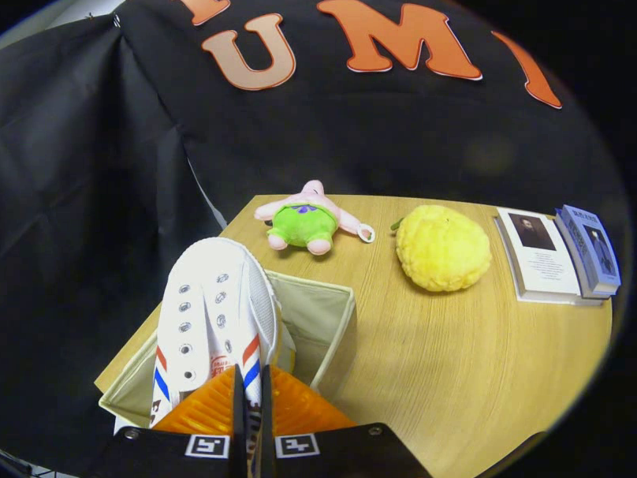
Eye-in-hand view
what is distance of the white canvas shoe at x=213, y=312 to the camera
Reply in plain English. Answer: It's 0.138 m away.
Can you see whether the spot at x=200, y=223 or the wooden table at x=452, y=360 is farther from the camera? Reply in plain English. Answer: the spot at x=200, y=223
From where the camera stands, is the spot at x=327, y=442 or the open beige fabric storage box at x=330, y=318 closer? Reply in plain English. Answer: Closer: the spot at x=327, y=442
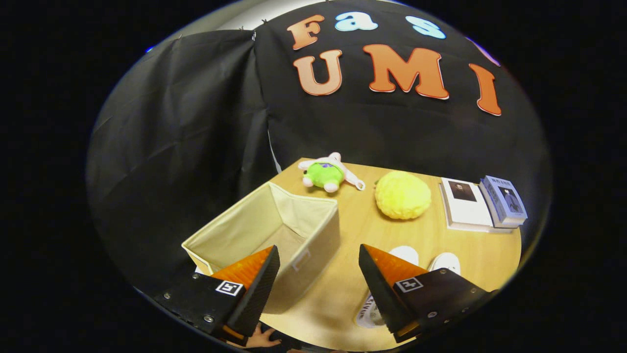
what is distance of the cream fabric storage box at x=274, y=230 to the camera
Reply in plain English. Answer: It's 0.406 m away.
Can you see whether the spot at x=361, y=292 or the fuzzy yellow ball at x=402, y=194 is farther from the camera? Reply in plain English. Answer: the fuzzy yellow ball at x=402, y=194
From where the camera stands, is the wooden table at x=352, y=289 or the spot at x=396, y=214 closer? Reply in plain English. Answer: Closer: the wooden table at x=352, y=289
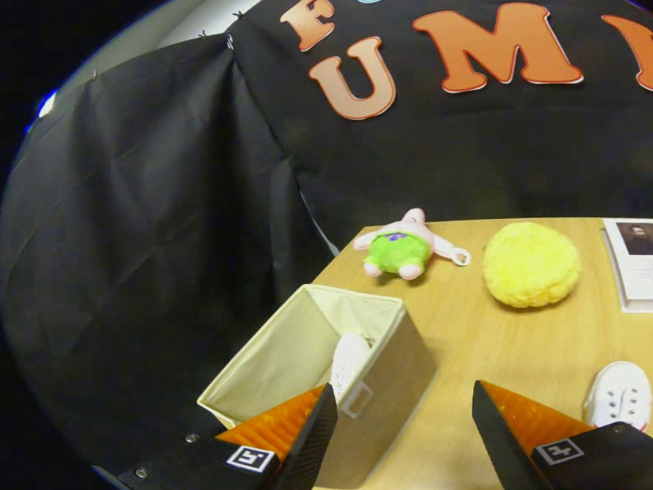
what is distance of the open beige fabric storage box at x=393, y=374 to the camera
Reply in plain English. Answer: It's 0.268 m away.
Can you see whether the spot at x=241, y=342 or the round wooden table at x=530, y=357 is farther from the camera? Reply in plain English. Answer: the spot at x=241, y=342
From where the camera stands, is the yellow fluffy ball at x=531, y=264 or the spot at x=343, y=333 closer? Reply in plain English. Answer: Closer: the yellow fluffy ball at x=531, y=264
